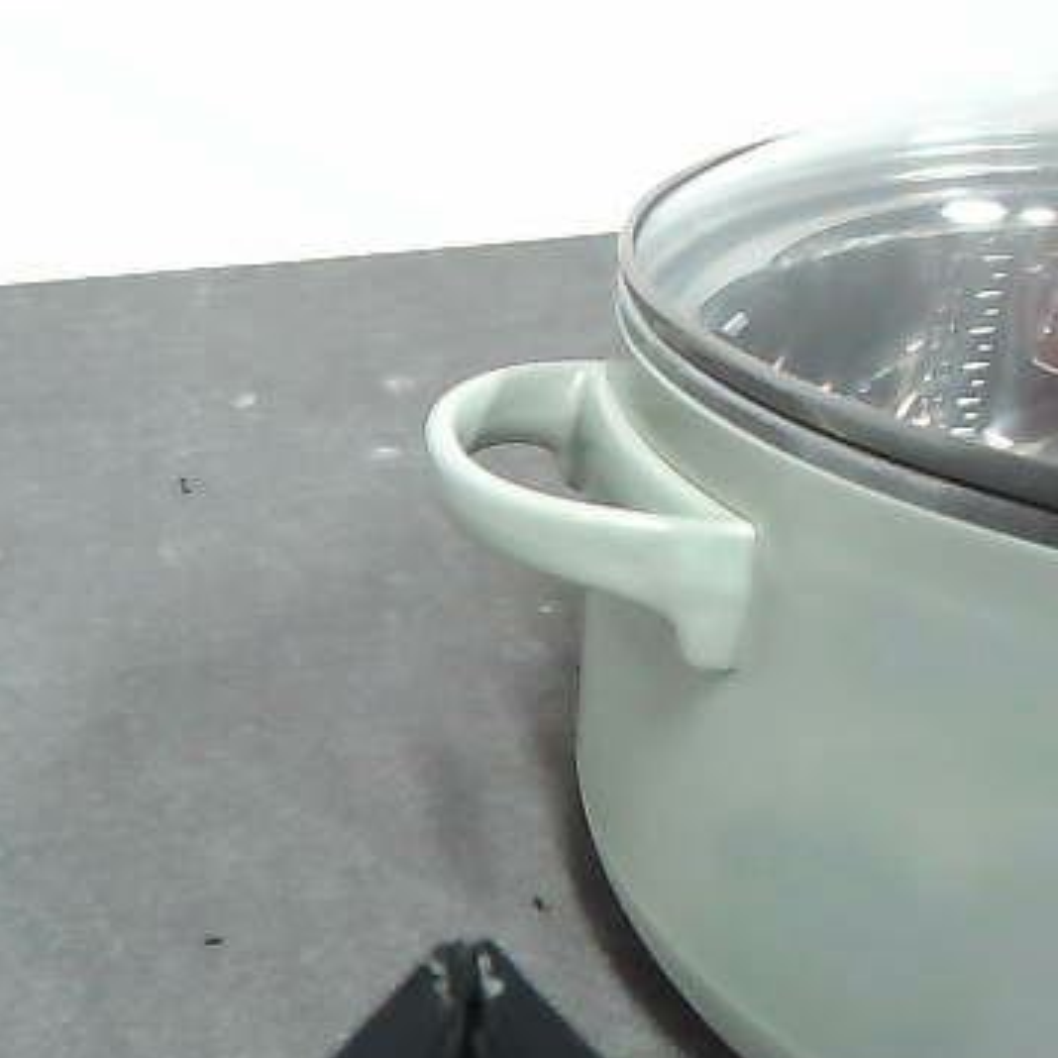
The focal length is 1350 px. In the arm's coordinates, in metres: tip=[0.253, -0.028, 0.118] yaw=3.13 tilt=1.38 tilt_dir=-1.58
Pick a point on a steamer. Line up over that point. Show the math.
Steamer: at (982, 800)
Going straight down, the gripper lands: below the image
Gap right in the image ~ 0.068 m
Gap up in the image ~ 0.048 m
Image right, in the arm's axes = (cos(yaw), sin(yaw)) = (cos(3.13), sin(3.13)) = (-1.000, 0.012)
Image up, in the arm's axes = (-sin(yaw), cos(yaw)) = (-0.012, -1.000)
Move = gap right * image right + gap up * image up = 0.068 * (-1.000, 0.012) + 0.048 * (-0.012, -1.000) = (-0.069, -0.047) m
New position = tip + move = (0.253, -0.028) + (-0.069, -0.047) = (0.184, -0.075) m
Distance to move = sqrt((-0.069)**2 + (-0.047)**2) = 0.083 m
Lined up before the move (within 0.02 m)? 0.083 >= 0.02, so no
